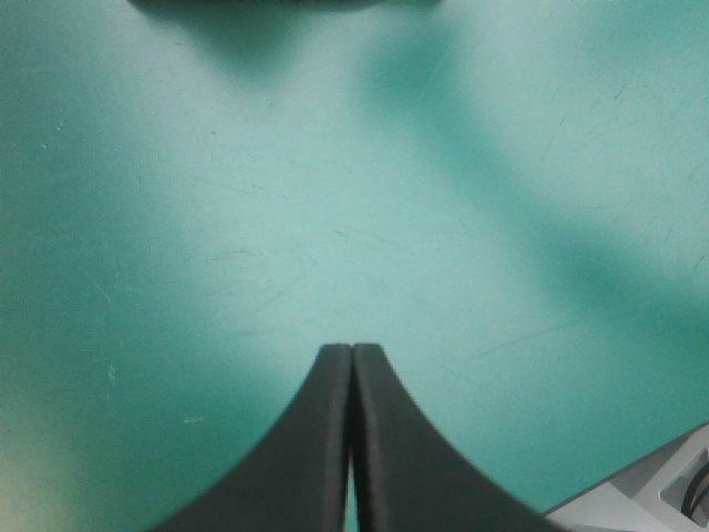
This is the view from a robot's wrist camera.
Question: what is distance of the point at 494,362 to the camera
(in millimetres)
Answer: 341 millimetres

Question: Depth-wise, which is further back, the point at 474,235 or the point at 23,386?
Answer: The point at 474,235

Question: Distance, the point at 23,386 to the point at 29,16? (in millimetres)
Answer: 220 millimetres

Question: Need depth of the point at 552,185 from the camera. (in millimetres)
Answer: 377 millimetres

